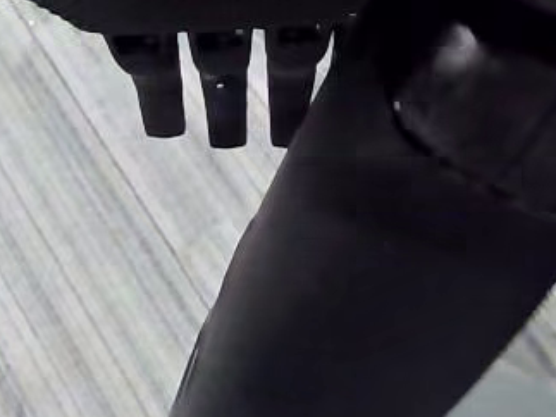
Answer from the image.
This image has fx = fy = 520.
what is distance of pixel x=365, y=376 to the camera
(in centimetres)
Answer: 8.5 centimeters.
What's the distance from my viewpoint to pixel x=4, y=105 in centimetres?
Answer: 63.4 centimeters.
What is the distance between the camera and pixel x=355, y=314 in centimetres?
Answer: 7.8 centimeters.
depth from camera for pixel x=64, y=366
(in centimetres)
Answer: 61.6 centimeters.
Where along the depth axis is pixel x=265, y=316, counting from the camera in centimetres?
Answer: 8.4 centimeters.
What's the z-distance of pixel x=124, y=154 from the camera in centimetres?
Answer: 61.9 centimeters.
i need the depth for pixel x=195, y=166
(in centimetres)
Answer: 61.2 centimeters.
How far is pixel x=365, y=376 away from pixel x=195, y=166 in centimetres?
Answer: 54.4 centimeters.
